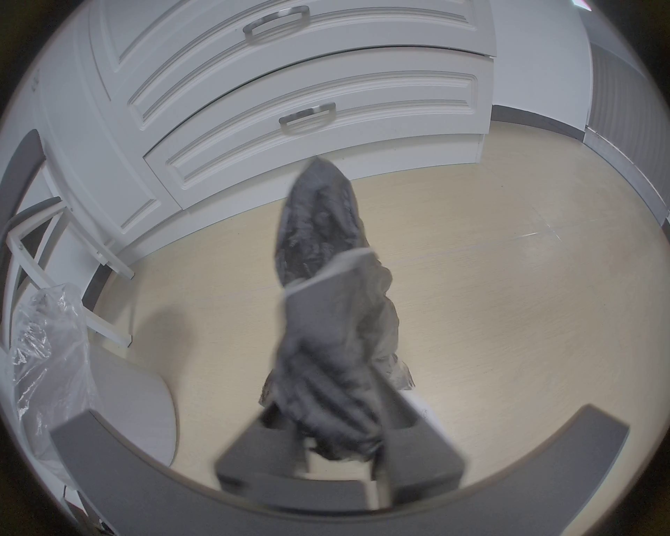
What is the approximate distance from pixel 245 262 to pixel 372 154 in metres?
0.345

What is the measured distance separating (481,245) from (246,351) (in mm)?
365

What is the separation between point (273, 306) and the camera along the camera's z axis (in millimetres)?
247

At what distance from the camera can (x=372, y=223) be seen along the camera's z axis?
0.982 ft

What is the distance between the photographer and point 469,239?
9.23 inches

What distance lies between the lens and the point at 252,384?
7.31 inches

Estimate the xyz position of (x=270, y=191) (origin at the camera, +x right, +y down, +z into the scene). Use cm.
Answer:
(-15.4, -18.7, 40.4)

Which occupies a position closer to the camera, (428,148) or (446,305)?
(446,305)

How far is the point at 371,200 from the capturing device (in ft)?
1.117

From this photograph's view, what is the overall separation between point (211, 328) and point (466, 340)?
35.2 cm

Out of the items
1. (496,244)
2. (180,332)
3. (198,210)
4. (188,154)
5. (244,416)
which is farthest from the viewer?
(198,210)

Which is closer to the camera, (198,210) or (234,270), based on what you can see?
(234,270)

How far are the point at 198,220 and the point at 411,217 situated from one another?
554 millimetres

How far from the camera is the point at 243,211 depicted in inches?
17.51

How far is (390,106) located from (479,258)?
0.312 m

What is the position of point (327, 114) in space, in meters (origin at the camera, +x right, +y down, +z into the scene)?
(-0.014, -0.288, 0.275)

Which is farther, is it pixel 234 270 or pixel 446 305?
pixel 234 270

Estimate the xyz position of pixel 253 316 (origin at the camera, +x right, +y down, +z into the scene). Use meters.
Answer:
(-0.118, 0.070, 0.244)

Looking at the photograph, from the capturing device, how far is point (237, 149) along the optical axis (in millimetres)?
310

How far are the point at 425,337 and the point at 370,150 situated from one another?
36.6 centimetres

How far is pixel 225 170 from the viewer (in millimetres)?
339

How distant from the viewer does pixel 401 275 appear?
228 millimetres

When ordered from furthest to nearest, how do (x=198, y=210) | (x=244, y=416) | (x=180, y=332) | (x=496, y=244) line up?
(x=198, y=210)
(x=180, y=332)
(x=496, y=244)
(x=244, y=416)
